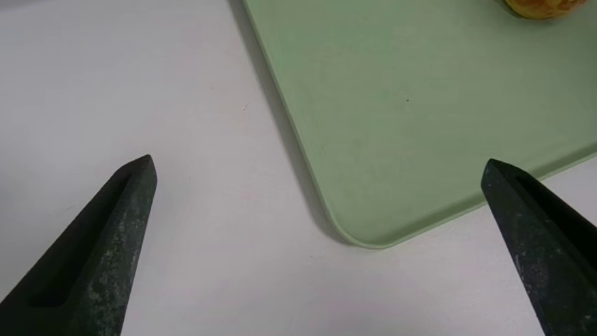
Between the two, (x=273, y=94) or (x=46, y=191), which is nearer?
(x=46, y=191)

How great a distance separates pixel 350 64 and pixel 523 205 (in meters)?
0.219

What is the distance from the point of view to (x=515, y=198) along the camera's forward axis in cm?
10.7

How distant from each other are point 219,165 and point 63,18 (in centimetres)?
13.3

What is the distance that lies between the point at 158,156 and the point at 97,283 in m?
0.199

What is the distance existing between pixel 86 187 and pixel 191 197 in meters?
0.062

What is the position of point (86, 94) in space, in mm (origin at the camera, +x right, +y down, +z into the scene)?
(-130, -45, 267)

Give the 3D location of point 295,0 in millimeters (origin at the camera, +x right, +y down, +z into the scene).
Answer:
(-2, -115, 306)

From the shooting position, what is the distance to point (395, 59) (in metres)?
0.315

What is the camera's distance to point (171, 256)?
0.861ft

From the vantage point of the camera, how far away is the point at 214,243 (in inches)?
10.61

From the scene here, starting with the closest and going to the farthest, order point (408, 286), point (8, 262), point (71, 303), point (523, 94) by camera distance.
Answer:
point (71, 303)
point (8, 262)
point (408, 286)
point (523, 94)

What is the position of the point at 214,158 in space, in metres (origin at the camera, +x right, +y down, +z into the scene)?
(-0.054, -0.006, 0.278)

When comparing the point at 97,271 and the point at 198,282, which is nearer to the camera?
the point at 97,271

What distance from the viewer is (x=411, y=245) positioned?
0.298m

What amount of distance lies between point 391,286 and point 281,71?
16.1 centimetres

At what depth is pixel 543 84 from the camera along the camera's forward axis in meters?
0.339

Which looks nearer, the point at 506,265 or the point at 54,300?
the point at 54,300

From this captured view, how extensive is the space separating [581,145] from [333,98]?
0.196 m

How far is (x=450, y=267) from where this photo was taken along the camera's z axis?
0.301 meters

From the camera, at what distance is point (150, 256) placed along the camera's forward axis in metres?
0.260

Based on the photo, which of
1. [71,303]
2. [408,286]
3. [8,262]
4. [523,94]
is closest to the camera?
[71,303]

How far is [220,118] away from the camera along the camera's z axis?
11.14 inches
